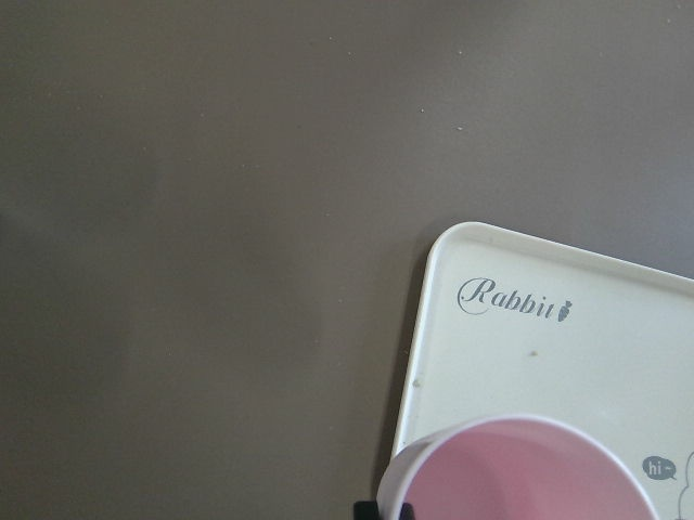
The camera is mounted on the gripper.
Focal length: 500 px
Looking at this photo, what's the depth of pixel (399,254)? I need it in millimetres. 351 millimetres
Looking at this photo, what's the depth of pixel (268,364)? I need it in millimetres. 322 millimetres
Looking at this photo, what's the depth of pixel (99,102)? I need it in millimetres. 327 millimetres
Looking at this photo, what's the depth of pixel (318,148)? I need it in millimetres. 351 millimetres
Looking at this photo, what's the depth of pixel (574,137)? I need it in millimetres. 394 millimetres
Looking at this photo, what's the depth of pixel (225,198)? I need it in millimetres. 333 millimetres
